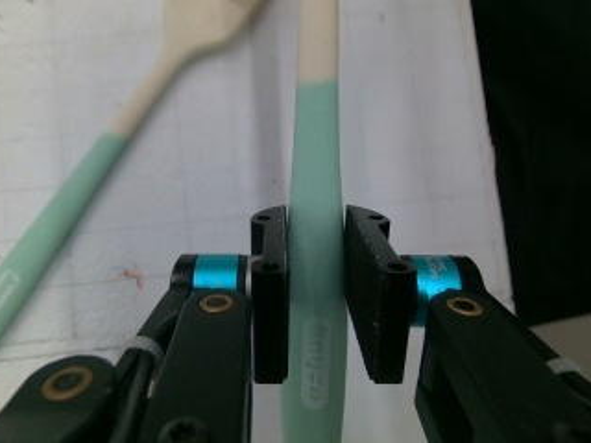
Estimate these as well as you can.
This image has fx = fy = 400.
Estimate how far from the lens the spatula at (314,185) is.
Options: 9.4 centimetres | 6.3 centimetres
9.4 centimetres
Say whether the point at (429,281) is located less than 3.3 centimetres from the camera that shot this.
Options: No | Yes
No
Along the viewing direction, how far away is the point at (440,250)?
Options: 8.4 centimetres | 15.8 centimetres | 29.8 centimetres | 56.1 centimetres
15.8 centimetres
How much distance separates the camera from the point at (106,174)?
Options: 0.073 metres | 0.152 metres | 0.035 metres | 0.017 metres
0.152 metres
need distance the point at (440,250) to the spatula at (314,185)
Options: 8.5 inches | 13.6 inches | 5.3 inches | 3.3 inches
3.3 inches
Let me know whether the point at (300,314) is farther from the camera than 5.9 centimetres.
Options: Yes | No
Yes
